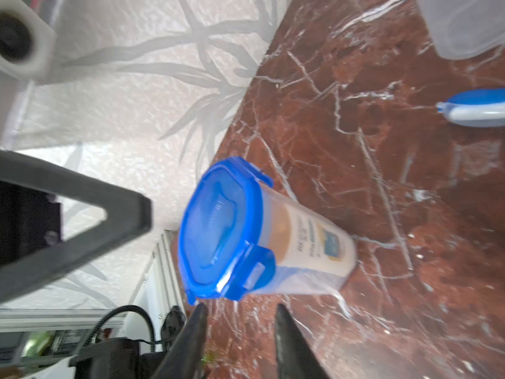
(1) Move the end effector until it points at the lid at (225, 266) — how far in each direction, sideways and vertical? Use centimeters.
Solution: 0.8 centimeters left and 0.1 centimeters up
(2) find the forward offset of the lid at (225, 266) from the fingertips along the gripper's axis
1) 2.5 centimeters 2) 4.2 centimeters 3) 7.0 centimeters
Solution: 1
